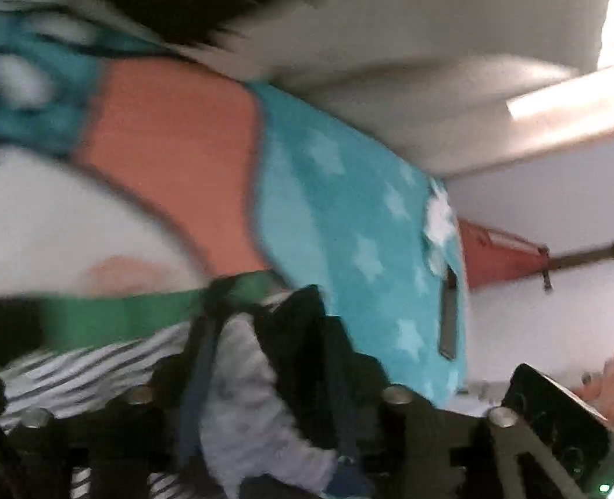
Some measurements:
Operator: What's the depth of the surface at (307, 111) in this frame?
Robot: 12.6 inches.
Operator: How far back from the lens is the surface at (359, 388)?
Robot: 3.4 inches.
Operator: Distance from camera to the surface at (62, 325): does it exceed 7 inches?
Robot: No.
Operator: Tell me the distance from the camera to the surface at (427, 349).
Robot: 18.2 inches.
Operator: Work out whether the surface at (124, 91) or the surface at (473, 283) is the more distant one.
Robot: The surface at (473, 283).
